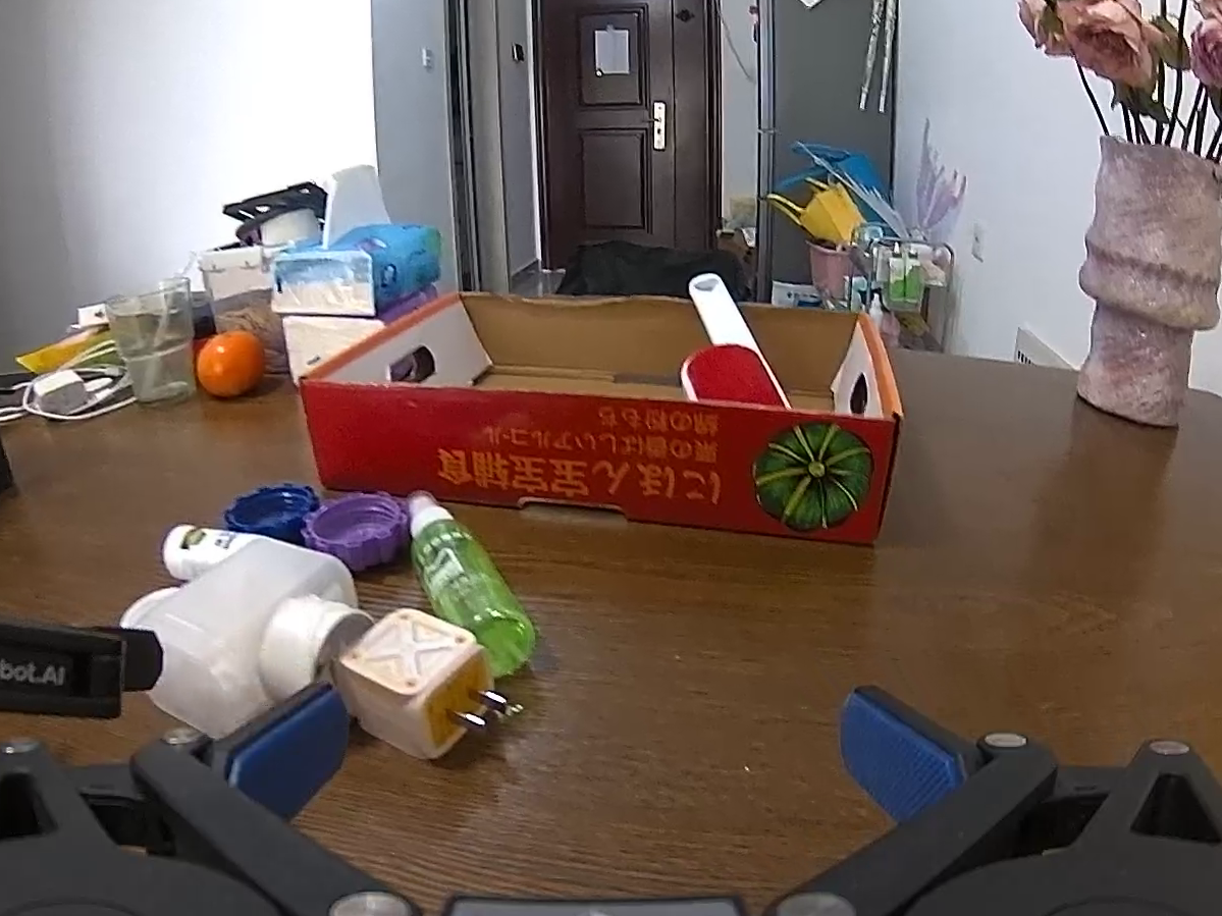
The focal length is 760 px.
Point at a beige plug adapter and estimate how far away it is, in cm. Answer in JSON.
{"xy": [416, 679], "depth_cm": 24.6}
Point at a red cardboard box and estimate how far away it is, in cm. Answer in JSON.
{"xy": [594, 470], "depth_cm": 38.8}
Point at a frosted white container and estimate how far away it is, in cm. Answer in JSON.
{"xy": [237, 643], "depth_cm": 25.3}
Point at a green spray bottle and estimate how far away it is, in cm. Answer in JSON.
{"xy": [467, 582], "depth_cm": 30.0}
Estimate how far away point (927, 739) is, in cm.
10.2
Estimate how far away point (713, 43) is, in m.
4.01
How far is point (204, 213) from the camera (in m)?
2.78
